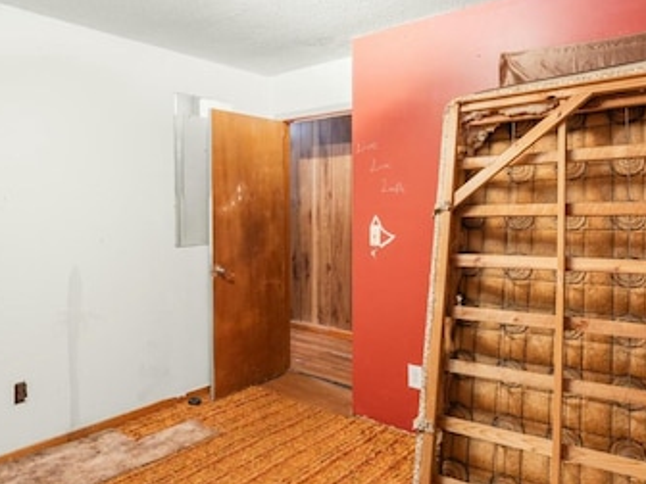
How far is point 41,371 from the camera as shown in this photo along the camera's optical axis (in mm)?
2675

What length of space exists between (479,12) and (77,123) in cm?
236

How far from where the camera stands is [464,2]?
8.47ft

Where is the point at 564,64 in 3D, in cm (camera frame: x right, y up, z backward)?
(112, 85, -235)

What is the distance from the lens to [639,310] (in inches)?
68.9

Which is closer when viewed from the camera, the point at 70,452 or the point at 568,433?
the point at 568,433

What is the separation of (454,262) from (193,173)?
215cm

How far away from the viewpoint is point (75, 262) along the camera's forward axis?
2807 mm

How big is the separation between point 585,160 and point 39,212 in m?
2.66

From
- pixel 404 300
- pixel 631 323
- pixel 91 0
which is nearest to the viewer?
pixel 631 323

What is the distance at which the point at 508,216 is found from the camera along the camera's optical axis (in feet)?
6.43

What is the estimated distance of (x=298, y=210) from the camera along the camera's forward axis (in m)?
5.37

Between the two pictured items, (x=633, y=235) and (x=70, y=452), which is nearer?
(x=633, y=235)

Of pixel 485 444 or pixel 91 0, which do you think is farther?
pixel 91 0

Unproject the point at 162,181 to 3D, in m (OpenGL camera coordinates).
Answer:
(-1.12, 0.43, -3.25)

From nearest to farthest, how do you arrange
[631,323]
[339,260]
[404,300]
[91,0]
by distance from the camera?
[631,323] → [91,0] → [404,300] → [339,260]

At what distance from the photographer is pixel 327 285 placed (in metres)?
5.23

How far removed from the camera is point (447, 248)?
6.39 feet

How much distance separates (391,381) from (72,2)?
281 cm

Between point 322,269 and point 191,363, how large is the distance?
80.9 inches

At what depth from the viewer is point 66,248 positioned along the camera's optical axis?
2.75 meters

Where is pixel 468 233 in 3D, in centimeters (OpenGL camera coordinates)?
(58, 5, -206)

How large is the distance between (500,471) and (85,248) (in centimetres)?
242
